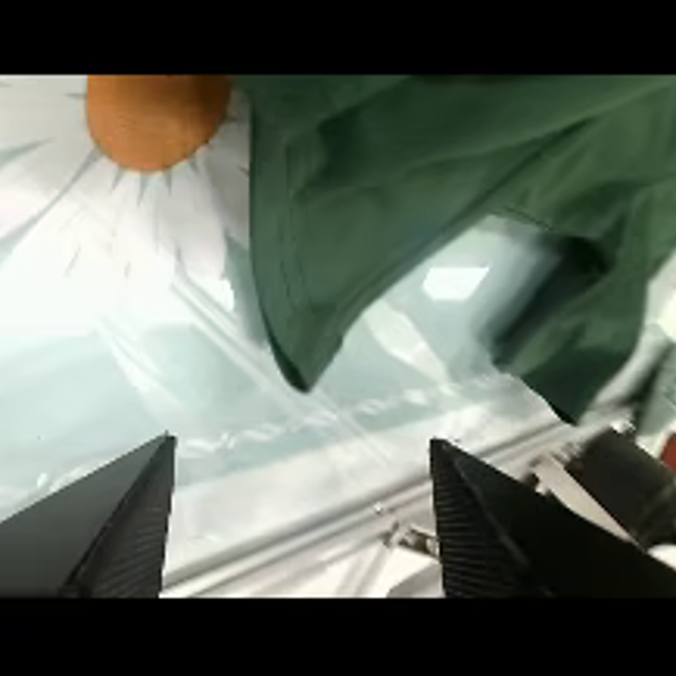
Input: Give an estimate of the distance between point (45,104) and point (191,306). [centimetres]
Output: about 7.7 centimeters
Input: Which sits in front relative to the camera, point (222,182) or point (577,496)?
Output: point (222,182)
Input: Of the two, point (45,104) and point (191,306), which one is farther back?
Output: point (191,306)
